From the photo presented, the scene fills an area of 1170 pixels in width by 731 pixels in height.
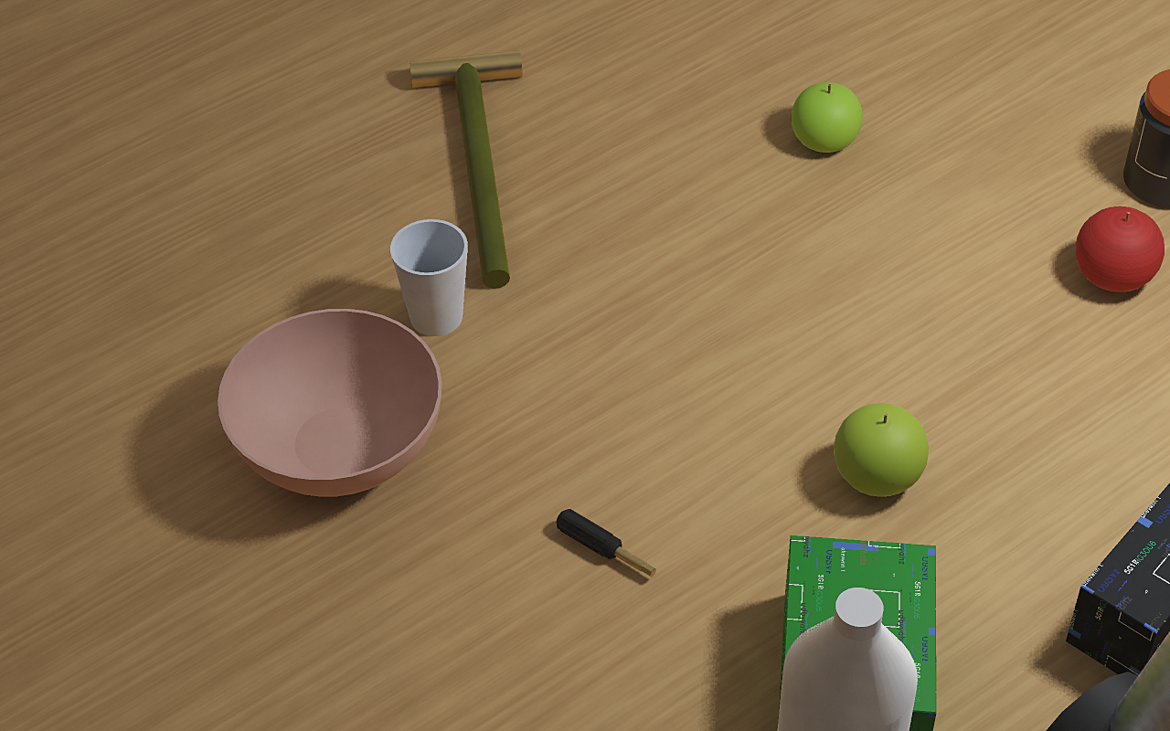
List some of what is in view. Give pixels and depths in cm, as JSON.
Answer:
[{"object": "bowl", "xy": [331, 401], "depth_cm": 187.1}, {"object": "cup", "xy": [431, 274], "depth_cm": 185.1}]

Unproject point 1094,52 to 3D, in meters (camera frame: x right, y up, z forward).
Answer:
(0.512, 0.314, 2.159)

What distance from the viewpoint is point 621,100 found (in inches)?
83.69

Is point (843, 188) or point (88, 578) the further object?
point (843, 188)

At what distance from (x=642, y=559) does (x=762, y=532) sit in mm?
107

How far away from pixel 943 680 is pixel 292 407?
0.602 m

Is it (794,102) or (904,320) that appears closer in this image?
(904,320)

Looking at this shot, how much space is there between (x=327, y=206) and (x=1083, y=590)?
806 millimetres

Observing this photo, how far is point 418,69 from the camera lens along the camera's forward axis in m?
2.124

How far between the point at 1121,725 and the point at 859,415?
38.7 centimetres

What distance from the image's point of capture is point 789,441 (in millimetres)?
1839

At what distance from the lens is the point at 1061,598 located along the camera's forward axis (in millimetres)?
1729

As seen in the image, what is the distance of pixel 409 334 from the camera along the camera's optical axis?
1.837 metres

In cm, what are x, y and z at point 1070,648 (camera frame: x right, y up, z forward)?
(38.4, -22.4, 169.8)

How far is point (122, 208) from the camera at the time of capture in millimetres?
2039

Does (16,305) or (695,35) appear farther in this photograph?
(695,35)

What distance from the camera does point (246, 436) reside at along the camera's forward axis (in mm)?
1816

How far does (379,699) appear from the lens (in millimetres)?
1679
